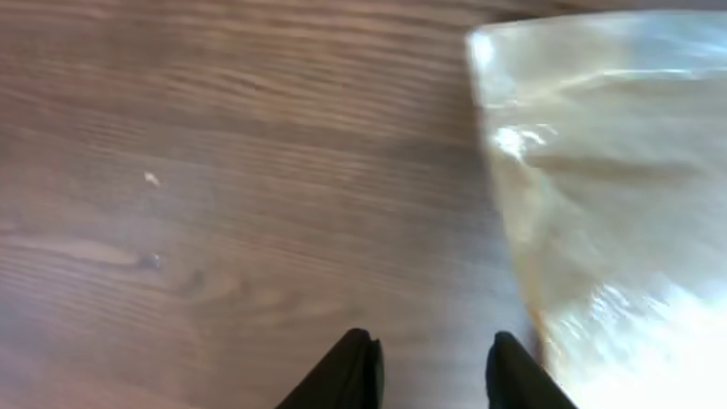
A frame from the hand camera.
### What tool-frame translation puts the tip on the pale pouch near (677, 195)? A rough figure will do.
Right 88 millimeters / up 4 millimeters / forward 69 millimeters.

